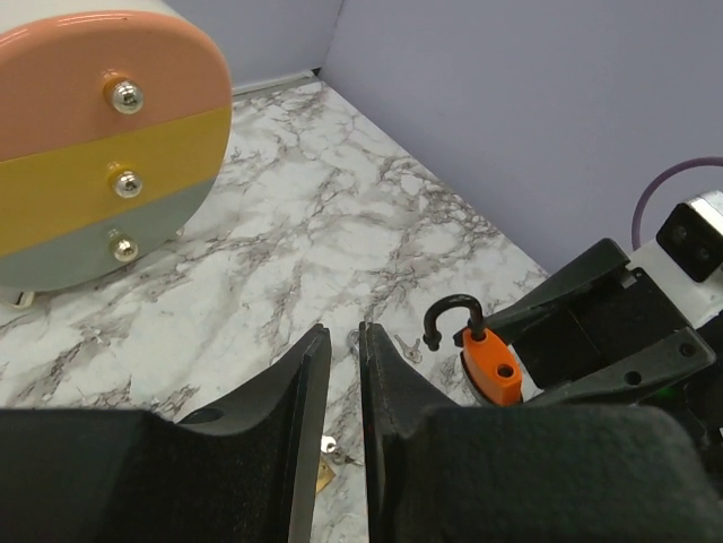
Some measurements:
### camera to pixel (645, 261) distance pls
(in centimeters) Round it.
Measured from the camera, pixel (645, 261) is 29cm away.

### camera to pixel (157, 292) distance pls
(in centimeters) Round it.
Measured from the camera, pixel (157, 292) is 44cm away.

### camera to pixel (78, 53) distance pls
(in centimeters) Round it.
Measured from the camera, pixel (78, 53) is 25cm away.

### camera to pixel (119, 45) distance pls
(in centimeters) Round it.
Measured from the camera, pixel (119, 45) is 27cm away.

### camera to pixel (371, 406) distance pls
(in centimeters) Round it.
Measured from the camera, pixel (371, 406) is 8cm away.

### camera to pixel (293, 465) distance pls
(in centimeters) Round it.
Measured from the camera, pixel (293, 465) is 7cm away.

